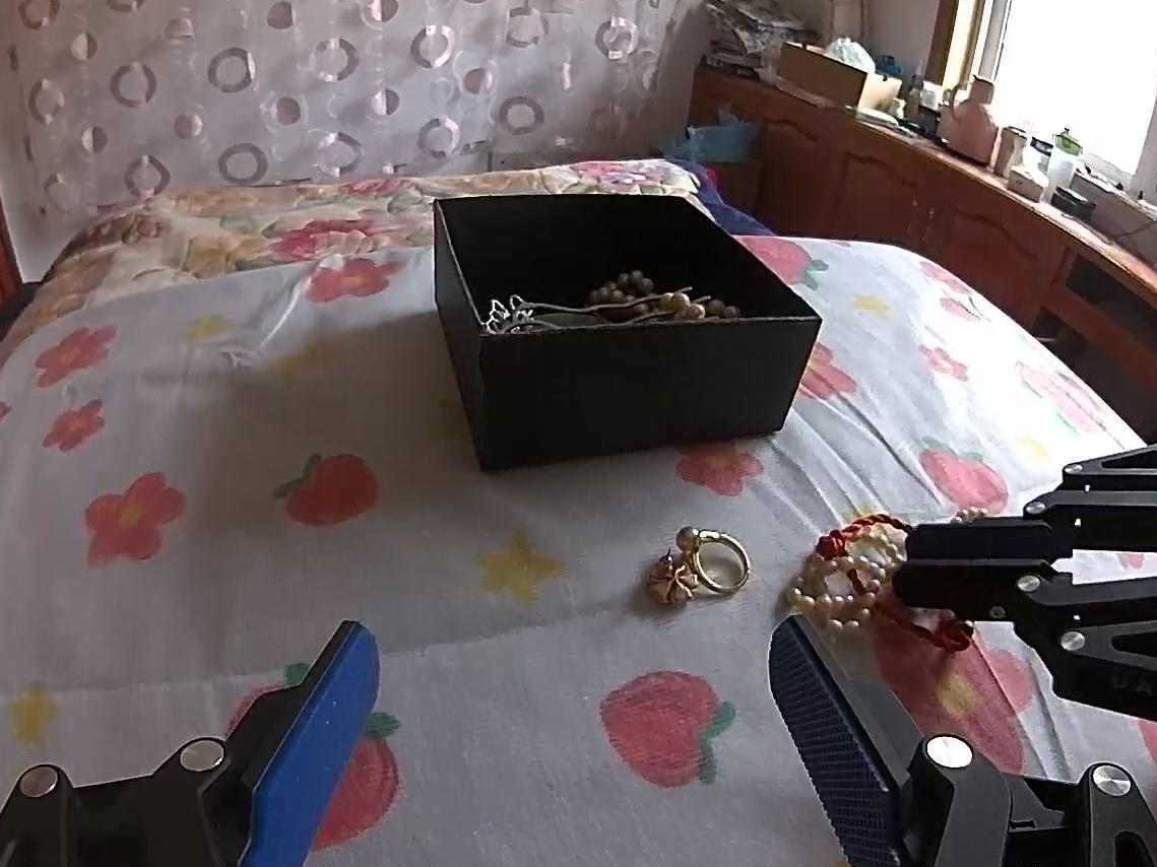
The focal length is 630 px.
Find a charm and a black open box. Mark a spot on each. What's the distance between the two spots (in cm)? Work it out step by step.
Charm: pixel (703, 567), depth ≈ 19.6 cm
Black open box: pixel (629, 341), depth ≈ 19.6 cm
Difference across the image ≈ 7.6 cm
Depth difference = 19.6 − 19.6 = 0.0 cm
Total distance = √(difference across the image² + depth difference²) = √(7.6² + 0.0²) = 7.6 cm
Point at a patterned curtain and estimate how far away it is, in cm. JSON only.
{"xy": [334, 27], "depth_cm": 144.1}
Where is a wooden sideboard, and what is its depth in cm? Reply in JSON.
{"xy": [964, 201], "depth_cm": 116.8}
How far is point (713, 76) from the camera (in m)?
1.858
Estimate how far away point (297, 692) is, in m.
0.087
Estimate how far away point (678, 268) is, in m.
0.302
